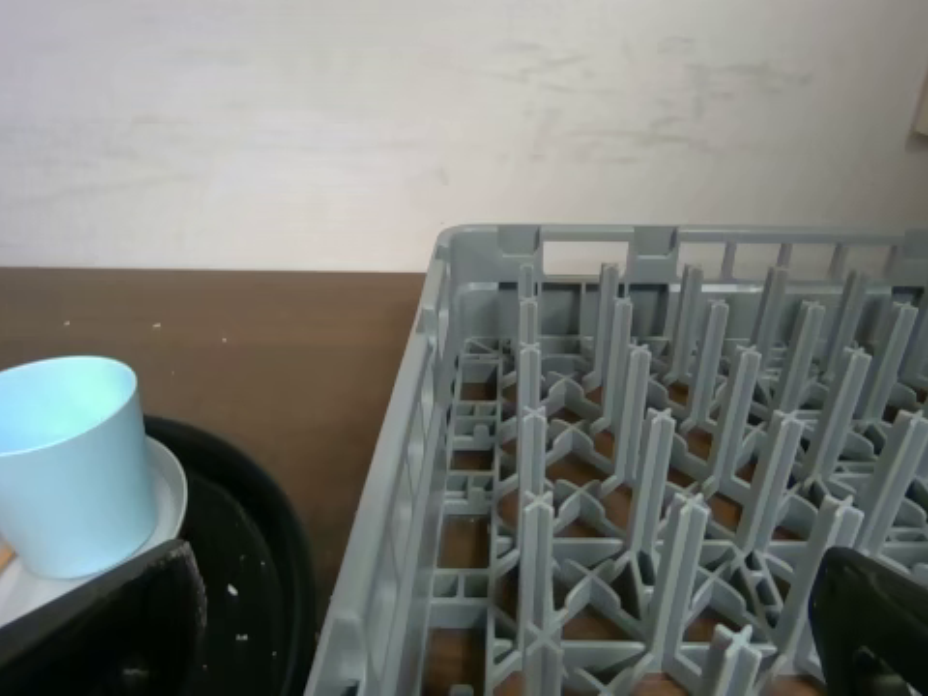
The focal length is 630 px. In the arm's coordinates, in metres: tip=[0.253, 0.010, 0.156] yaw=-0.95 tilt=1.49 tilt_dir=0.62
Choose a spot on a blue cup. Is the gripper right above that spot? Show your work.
Blue cup: pixel (28, 422)
Spot straight below the gripper: below the image
Error right in the image ≈ -0.224 m
Error up in the image ≈ 0.174 m
Image right, in the arm's axes = (cos(yaw), sin(yaw)) = (cos(-0.95), sin(-0.95)) = (0.582, -0.813)
Image up, in the arm's axes = (-sin(yaw), cos(yaw)) = (0.813, 0.582)
Move = error right × image right + error up × image up = -0.224 × (0.582, -0.813) + 0.174 × (0.813, 0.582) = (0.011, 0.283) m
Goal = tip + move = (0.253, 0.010) + (0.011, 0.283) = (0.264, 0.293) m
Distance to move = √(0.011² + 0.283²) = 0.283 m
Lined up (within 0.02 m)? 0.283 ≥ 0.02, so no
